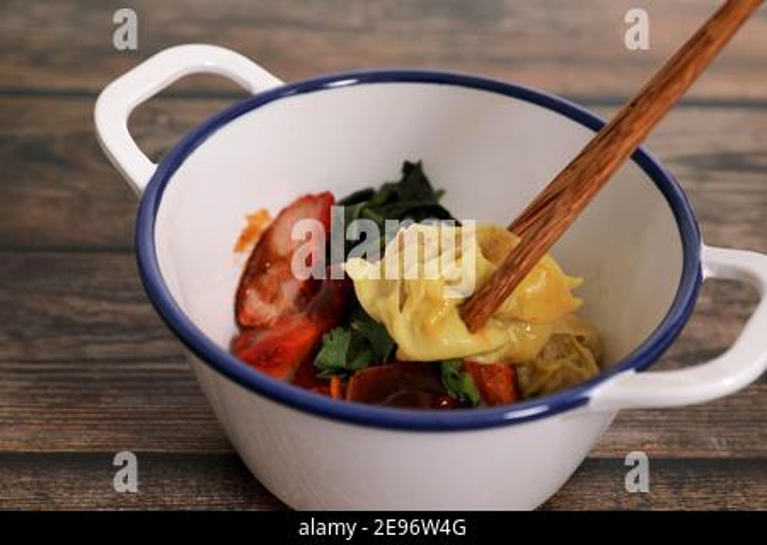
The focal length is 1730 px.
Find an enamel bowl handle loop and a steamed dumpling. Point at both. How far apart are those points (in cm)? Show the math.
Enamel bowl handle loop: pixel (154, 84), depth ~ 51.0 cm
Steamed dumpling: pixel (447, 288), depth ~ 48.2 cm
Offset across the image ~ 10.4 cm
Depth offset = 51.0 - 48.2 = 2.8 cm
Distance = sqrt(offset across the image**2 + depth offset**2) = sqrt(10.4**2 + 2.8**2) = 10.8 cm
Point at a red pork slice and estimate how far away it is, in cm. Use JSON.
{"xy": [275, 266], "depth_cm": 52.7}
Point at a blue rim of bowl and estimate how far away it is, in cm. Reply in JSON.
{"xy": [387, 413], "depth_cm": 41.4}
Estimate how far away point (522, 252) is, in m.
0.467
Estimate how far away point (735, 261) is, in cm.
46.2
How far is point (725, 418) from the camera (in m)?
0.510
